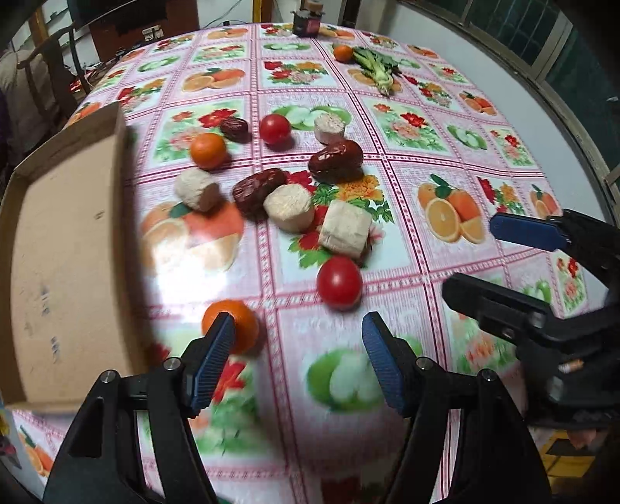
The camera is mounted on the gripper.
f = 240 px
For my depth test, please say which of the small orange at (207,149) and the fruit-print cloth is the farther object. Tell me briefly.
Farther: the small orange
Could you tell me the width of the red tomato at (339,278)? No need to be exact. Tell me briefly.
About 3 cm, judging by the image.
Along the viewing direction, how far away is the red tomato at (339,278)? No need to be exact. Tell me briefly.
Close to 14 cm.
